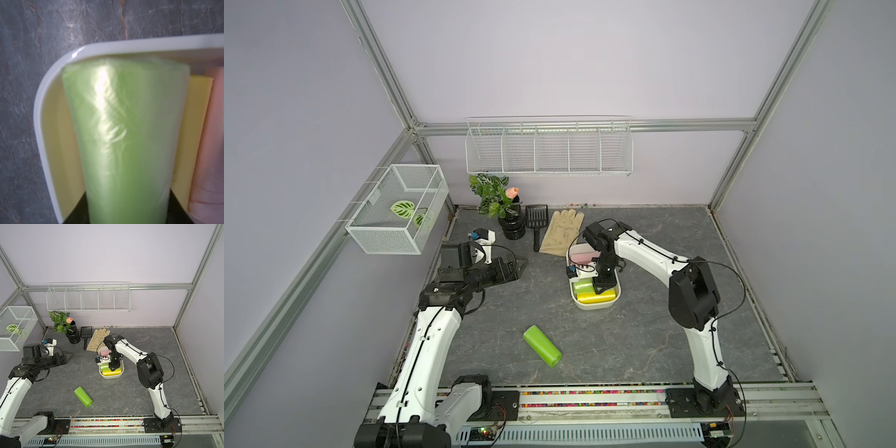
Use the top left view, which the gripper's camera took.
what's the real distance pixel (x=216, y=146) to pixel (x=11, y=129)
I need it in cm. My estimate is 22.6 centimetres.
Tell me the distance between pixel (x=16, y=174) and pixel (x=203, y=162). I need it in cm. I get 24.2 centimetres.
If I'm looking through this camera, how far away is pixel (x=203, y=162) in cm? About 8.9 centimetres from the camera.
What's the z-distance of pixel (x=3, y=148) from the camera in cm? Depth: 19.3 centimetres.
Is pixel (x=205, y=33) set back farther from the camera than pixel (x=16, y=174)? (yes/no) No
